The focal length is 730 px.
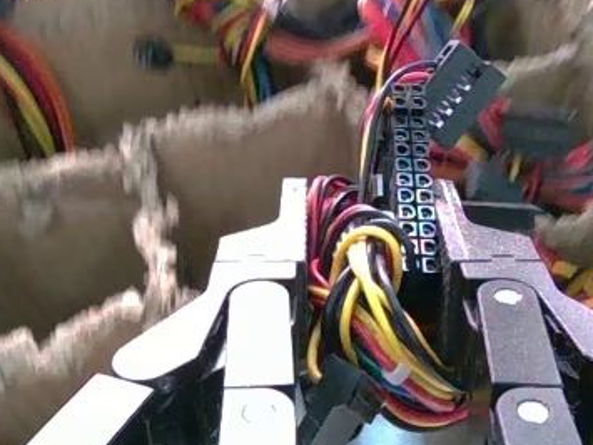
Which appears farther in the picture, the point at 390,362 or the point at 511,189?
the point at 511,189

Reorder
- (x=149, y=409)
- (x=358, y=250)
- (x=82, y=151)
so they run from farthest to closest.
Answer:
1. (x=82, y=151)
2. (x=358, y=250)
3. (x=149, y=409)

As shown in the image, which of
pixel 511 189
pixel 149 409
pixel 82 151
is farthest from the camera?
pixel 82 151

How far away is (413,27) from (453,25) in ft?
0.125

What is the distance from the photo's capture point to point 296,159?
300mm

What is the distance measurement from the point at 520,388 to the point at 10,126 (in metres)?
0.314

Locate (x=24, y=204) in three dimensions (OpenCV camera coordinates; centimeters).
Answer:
(-10.5, -0.7, 28.4)

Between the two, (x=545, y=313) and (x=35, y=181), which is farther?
(x=35, y=181)

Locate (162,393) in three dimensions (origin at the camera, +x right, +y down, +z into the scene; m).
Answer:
(-0.017, 0.021, 0.093)

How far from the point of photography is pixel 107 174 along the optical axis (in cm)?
28.3

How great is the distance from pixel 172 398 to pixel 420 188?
0.237ft

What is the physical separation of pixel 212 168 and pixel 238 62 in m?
0.052

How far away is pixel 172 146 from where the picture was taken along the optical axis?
11.10 inches

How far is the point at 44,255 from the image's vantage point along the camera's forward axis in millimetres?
305

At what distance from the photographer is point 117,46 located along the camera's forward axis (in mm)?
334

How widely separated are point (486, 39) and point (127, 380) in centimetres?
28.9

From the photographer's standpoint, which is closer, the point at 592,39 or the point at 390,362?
the point at 390,362

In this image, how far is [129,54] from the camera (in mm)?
338

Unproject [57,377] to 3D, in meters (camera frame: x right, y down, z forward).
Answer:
(-0.075, 0.049, 0.234)

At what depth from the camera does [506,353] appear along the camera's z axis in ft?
0.310

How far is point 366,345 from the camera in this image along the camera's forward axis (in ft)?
0.400

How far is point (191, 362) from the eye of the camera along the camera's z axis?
9.7 centimetres

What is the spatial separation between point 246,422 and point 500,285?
0.047m
